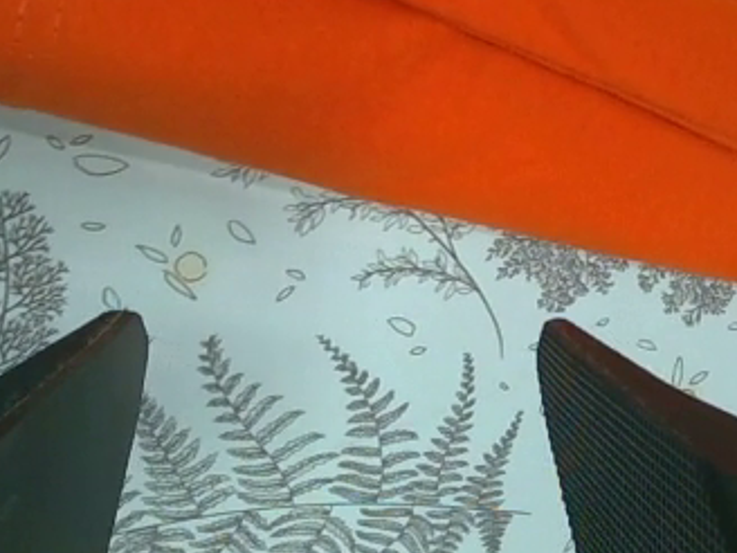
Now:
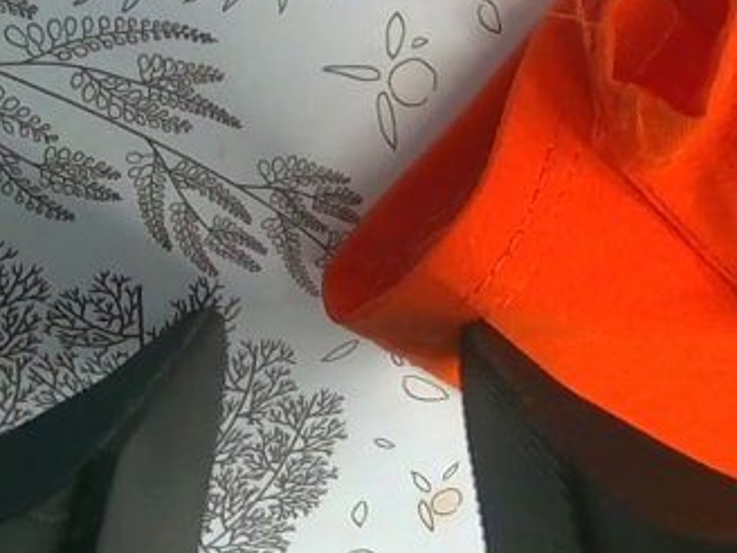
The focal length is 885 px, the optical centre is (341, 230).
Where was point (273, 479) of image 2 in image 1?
[8, 288]
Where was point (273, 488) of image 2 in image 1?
[13, 297]
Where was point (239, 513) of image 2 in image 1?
out of view
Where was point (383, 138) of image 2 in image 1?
out of view
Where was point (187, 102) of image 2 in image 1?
out of view
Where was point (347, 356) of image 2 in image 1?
[6, 154]
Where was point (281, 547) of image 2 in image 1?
hidden
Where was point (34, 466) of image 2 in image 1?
on the gripper
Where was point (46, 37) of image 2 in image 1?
out of view
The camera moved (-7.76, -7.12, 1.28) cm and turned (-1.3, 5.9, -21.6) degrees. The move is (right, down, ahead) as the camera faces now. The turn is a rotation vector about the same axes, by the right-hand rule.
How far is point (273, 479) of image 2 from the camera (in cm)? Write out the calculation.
Match in image 1: (8, 288)
Lens distortion: small
With the camera's turn undone = (8, 288) rotated by (1.3, -5.9, 21.6) degrees = (-93, 121)
Disparity in x = -93 − 273 = -366 px
Pixels from centre = -93 − 341 = -434 px
Depth = (focal length × move right − pixels from centre × move ahead) ÷ disparity = (885 × (-7.76) − (-434) × 1.28) ÷ (-366) = (-6867.6 − (-555.52)) ÷ (-366) = -6312.08 ÷ (-366) = 17.2 cm
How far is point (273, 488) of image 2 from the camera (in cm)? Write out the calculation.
Match in image 1: (13, 297)
Lens distortion: small
With the camera's turn undone = (13, 297) rotated by (1.3, -5.9, 21.6) degrees = (-91, 131)
Disparity in x = -91 − 273 = -364 px
Pixels from centre = -91 − 341 = -432 px
Depth = (focal length × move right − pixels from centre × move ahead) ÷ disparity = (885 × (-7.76) − (-432) × 1.28) ÷ (-364) = (-6867.6 − (-552.96)) ÷ (-364) = -6314.64 ÷ (-364) = 17.3 cm
